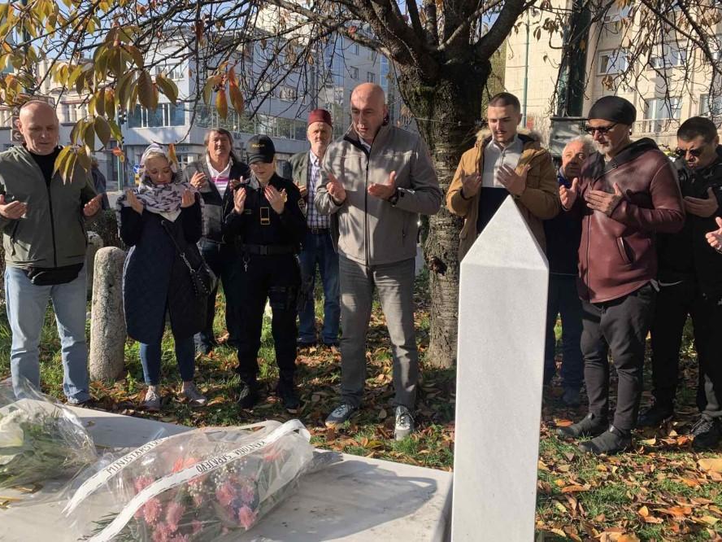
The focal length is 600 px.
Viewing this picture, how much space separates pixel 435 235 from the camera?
4.80 meters

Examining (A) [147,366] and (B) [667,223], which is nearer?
(B) [667,223]

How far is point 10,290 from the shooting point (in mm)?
3980

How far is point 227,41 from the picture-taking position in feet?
19.3

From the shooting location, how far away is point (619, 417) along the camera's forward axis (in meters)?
3.64

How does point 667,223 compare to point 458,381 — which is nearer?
point 458,381

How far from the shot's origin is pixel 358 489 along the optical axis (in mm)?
1869

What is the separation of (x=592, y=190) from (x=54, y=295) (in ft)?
11.7

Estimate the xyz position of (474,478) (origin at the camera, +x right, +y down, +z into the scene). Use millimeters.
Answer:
(290, 532, 1528)

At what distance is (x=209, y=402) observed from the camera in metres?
4.53

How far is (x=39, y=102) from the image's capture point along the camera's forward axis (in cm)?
386

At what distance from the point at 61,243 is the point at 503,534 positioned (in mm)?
3512

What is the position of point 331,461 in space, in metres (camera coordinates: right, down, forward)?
(-0.10, 0.65, 2.03)

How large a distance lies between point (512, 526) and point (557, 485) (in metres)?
1.99

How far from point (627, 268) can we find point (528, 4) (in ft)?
8.05

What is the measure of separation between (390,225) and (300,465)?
2212 millimetres

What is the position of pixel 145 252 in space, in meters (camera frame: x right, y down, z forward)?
(-1.53, -0.13, 4.22)

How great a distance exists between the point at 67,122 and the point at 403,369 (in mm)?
41613

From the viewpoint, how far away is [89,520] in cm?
162

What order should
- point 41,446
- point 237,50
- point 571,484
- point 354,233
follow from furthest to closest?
point 237,50
point 354,233
point 571,484
point 41,446

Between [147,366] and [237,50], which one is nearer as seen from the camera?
[147,366]

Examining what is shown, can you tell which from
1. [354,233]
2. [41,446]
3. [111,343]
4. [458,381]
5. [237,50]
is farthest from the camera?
[237,50]

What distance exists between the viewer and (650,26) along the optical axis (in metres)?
5.97
